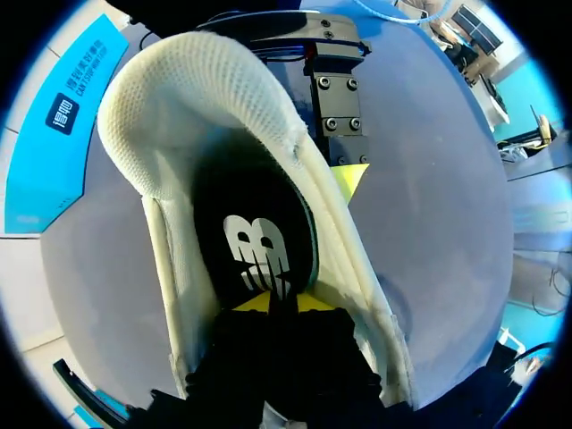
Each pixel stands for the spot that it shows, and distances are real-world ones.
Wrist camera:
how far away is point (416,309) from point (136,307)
27.8cm

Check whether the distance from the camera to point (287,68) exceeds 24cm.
No

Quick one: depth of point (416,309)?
13.3cm

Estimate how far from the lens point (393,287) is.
13.4cm

